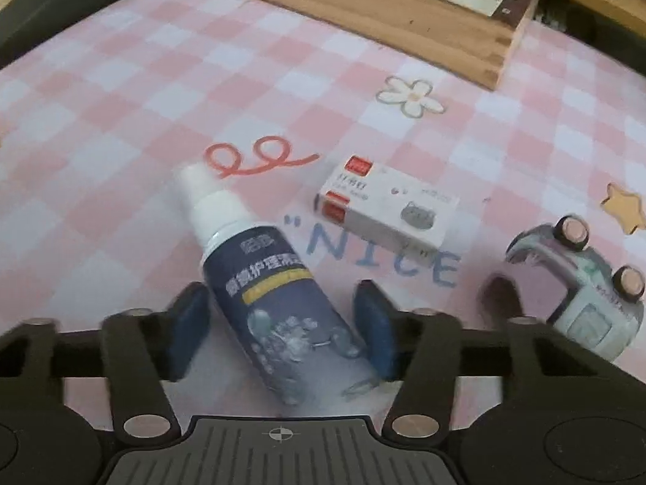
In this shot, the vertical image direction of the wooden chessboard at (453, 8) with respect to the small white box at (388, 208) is up.
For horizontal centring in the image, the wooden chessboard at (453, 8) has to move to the left.
